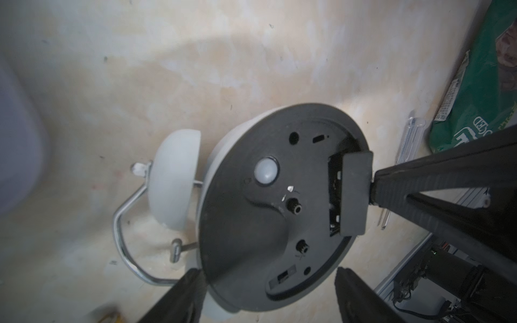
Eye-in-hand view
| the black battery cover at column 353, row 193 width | 1.7 cm. |
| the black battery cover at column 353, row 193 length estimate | 4.8 cm. |
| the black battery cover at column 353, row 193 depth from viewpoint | 9.9 cm. |
